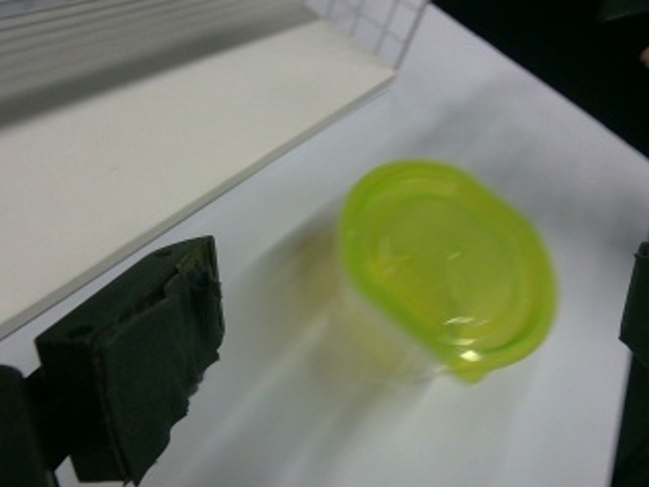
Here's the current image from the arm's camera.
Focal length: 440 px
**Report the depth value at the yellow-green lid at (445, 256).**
approximately 0.200m

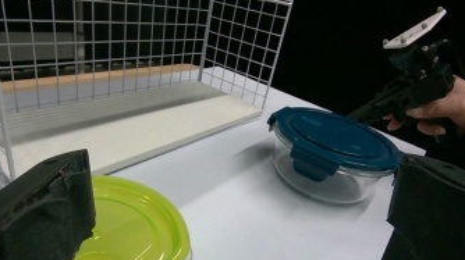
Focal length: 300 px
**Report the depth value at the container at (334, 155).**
approximately 0.316m

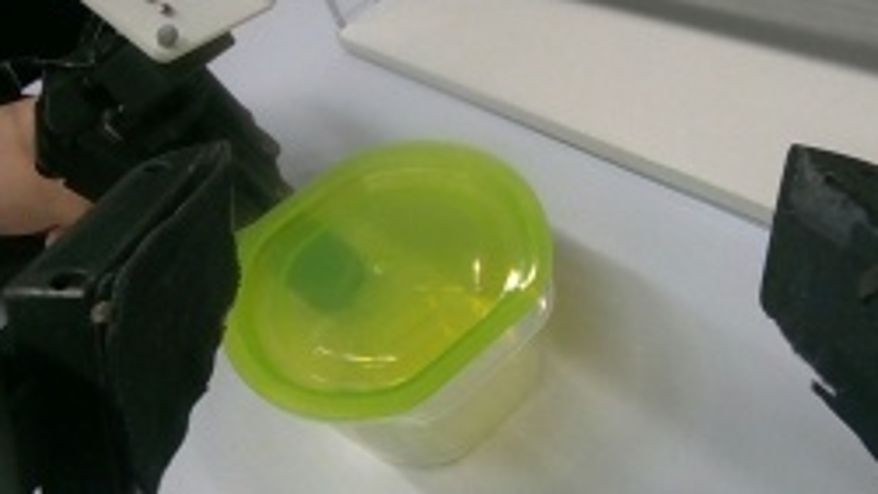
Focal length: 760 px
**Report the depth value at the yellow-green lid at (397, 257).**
approximately 0.247m

